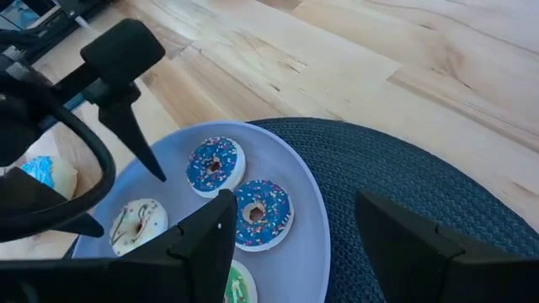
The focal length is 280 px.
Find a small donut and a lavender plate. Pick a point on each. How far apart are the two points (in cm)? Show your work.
Small donut: at (264, 204), depth ~ 18.1 cm
Lavender plate: at (289, 268), depth ~ 16.2 cm
Difference in the image plane ~ 3.8 cm
Depth difference = 18.1 - 16.2 = 1.9 cm
Total distance = sqrt(difference in the image plane**2 + depth difference**2) = sqrt(3.8**2 + 1.9**2) = 4.2 cm
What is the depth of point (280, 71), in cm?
26.8
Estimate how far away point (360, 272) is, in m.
0.162
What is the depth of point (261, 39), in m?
0.302
